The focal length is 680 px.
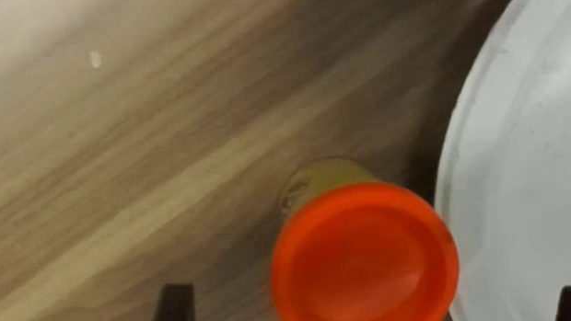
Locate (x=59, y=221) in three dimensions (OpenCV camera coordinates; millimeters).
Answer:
(-76, 21, 224)

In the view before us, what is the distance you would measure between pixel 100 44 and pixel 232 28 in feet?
0.135

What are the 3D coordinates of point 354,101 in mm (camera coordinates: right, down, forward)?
(22, -19, 223)

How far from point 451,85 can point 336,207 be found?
0.246 ft

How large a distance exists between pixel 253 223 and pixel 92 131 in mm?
62

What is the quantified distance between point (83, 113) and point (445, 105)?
0.117 m

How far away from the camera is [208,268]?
23.4cm

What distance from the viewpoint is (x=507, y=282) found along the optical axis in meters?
0.238

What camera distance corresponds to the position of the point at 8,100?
21.1cm

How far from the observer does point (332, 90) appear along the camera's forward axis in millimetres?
221

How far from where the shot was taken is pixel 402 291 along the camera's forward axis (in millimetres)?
185

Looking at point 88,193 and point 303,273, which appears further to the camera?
point 88,193

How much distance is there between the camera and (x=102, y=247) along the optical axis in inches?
8.97

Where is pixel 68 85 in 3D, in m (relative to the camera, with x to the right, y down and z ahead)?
(-0.068, -0.023, 0.212)

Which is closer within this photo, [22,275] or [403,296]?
[403,296]

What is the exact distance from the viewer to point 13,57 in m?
0.208

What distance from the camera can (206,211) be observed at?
0.228 metres

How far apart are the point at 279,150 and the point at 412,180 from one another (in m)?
0.047

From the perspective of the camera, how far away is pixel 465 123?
20.4 cm

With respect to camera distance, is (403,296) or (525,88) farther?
(525,88)

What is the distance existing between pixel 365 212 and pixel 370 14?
70 millimetres
